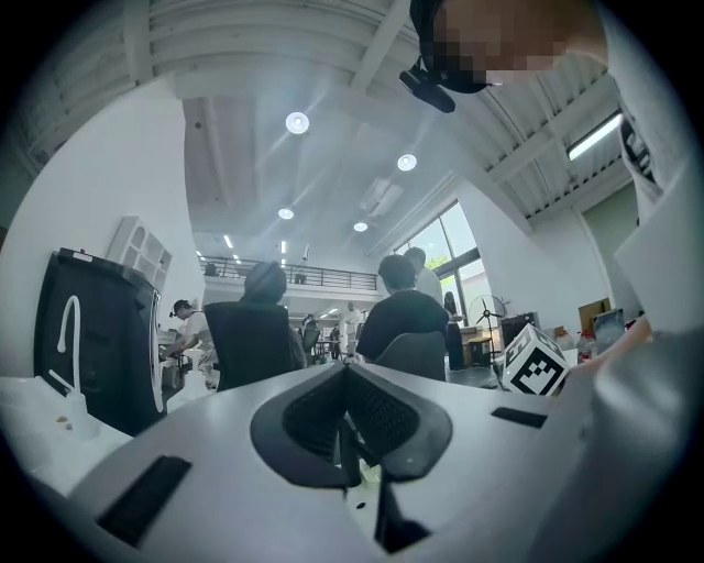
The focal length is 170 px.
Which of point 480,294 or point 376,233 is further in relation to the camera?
point 376,233

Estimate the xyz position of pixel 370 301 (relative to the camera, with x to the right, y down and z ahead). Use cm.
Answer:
(83.7, 84.2, 675.8)

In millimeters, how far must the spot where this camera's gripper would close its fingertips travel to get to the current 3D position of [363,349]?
788

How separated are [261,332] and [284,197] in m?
5.618

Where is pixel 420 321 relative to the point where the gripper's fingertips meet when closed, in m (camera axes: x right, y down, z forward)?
(0.351, 0.150, 0.677)

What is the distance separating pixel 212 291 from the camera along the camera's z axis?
4.597 m

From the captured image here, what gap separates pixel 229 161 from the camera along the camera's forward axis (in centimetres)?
363.2

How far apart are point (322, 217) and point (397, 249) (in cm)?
332.2

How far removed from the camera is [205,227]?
16.380 feet

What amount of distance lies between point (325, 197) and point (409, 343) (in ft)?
18.224

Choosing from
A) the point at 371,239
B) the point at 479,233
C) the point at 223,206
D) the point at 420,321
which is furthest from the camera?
the point at 371,239

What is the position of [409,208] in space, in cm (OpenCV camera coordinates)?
(204.7, -251.3, 519.8)

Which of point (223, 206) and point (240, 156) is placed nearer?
point (240, 156)

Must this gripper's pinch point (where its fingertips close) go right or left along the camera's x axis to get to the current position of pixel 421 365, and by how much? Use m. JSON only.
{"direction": "right", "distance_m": 0.333}

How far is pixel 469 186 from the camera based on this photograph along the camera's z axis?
350.0cm

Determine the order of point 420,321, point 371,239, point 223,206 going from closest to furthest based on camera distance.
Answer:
1. point 420,321
2. point 223,206
3. point 371,239

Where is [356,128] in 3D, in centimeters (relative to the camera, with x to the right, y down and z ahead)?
(18.3, -398.5, 335.7)

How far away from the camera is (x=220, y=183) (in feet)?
13.340

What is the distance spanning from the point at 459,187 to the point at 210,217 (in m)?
8.331

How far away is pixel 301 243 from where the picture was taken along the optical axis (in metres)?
6.499

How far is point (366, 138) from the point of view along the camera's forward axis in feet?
11.634

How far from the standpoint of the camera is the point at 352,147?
3.807 meters

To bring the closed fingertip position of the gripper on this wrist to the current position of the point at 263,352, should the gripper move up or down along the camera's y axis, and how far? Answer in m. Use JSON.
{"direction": "down", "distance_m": 0.271}

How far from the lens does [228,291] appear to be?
4.785 metres

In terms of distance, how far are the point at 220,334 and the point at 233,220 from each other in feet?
20.766

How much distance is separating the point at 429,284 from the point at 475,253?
3.393 metres

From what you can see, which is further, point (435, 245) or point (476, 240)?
point (435, 245)
